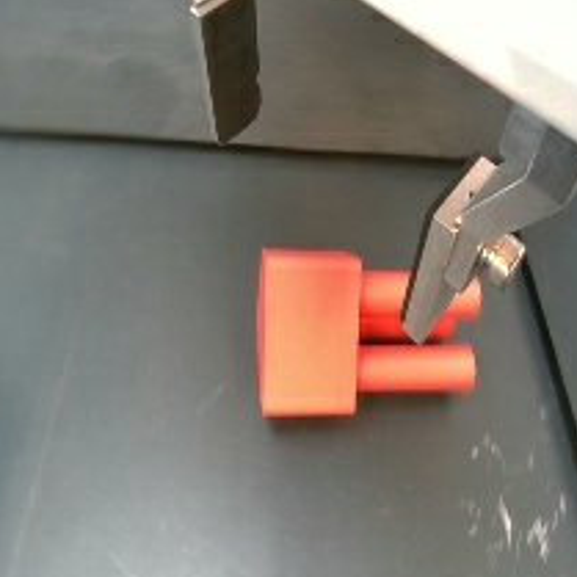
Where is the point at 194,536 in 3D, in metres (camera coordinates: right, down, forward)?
(-0.039, 0.079, 0.182)

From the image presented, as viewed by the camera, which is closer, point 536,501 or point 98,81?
point 536,501

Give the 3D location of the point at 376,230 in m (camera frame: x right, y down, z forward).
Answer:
(0.055, -0.027, 0.266)

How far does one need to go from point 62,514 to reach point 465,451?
18.3cm

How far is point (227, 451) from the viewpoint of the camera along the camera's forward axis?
199 mm

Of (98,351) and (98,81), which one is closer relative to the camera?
(98,351)

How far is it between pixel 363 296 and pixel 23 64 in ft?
0.810

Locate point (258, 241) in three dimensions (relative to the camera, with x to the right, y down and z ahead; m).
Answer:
(-0.018, -0.021, 0.258)

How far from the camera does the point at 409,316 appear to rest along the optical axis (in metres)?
0.131

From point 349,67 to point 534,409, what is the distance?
0.611 ft

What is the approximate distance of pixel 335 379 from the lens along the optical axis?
0.610ft

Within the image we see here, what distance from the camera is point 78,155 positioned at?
28.5 cm

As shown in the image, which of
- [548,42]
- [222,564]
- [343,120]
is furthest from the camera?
[343,120]

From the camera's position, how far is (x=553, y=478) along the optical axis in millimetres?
199

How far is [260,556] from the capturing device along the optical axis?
0.180 m

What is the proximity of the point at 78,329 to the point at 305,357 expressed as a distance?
12.4cm

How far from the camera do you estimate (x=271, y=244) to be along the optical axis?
0.844 feet

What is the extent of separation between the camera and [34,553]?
177 millimetres

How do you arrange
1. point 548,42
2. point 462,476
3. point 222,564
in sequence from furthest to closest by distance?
point 462,476
point 222,564
point 548,42

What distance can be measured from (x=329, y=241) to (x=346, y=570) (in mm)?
137

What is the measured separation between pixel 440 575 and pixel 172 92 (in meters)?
0.253

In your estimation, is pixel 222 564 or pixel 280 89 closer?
pixel 222 564

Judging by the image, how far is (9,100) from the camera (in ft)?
0.923
